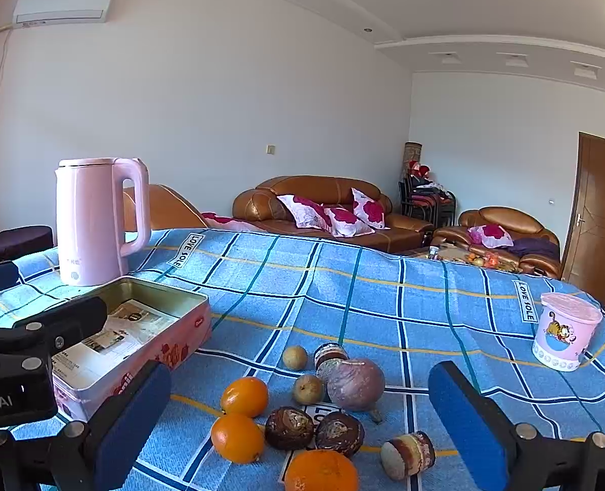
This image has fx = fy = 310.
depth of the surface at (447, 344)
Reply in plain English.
Relative to the camera, the surface at (447, 344) sits at a depth of 35.0 cm.
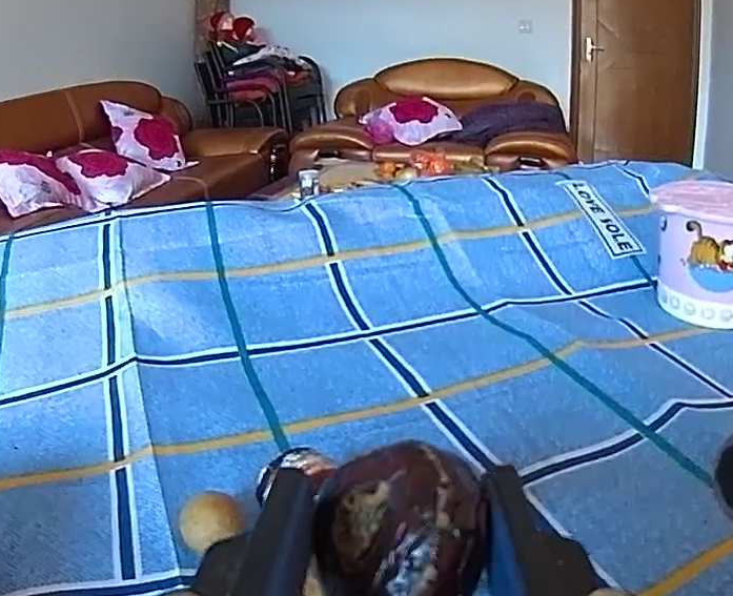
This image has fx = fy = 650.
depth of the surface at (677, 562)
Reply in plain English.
Relative to the camera, the surface at (677, 562) sits at a depth of 20.4 cm.
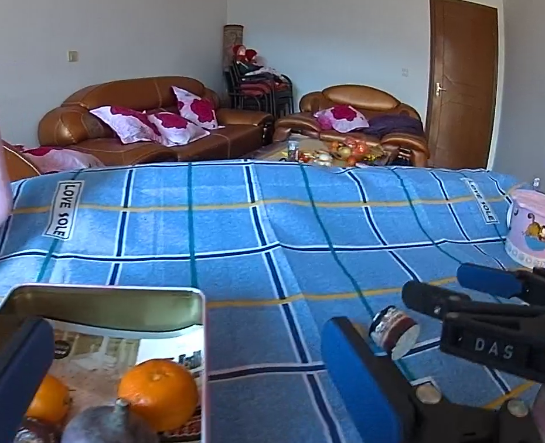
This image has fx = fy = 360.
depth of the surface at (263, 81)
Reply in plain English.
Relative to the camera, the surface at (263, 81) sits at a depth of 382.2 cm.
